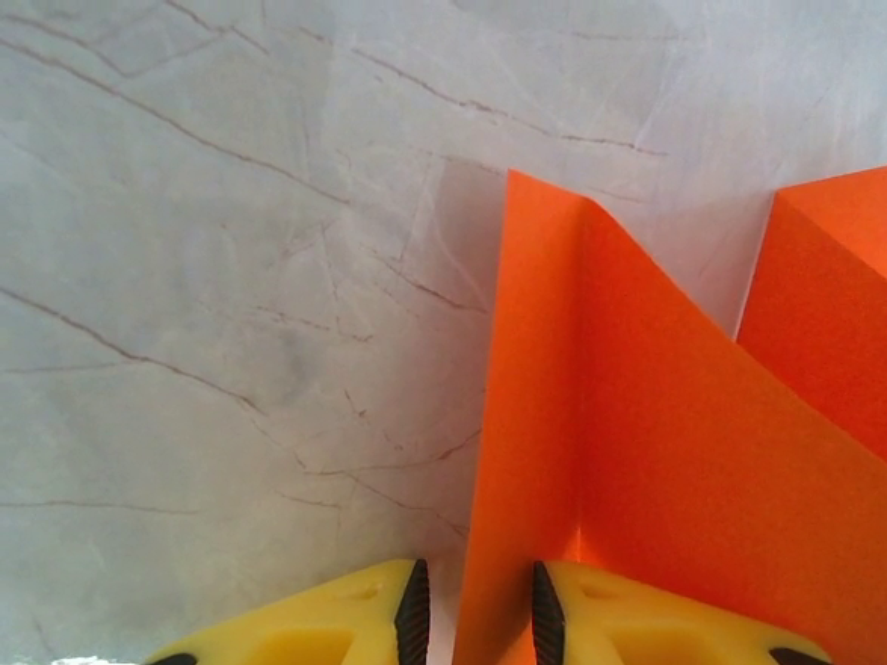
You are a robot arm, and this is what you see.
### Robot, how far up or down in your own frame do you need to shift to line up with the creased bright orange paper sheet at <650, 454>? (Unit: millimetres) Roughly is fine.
Up: 26 millimeters

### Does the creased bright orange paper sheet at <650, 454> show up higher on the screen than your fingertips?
Yes

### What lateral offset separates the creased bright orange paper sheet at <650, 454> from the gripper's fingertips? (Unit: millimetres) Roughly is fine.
Right: 23 millimeters

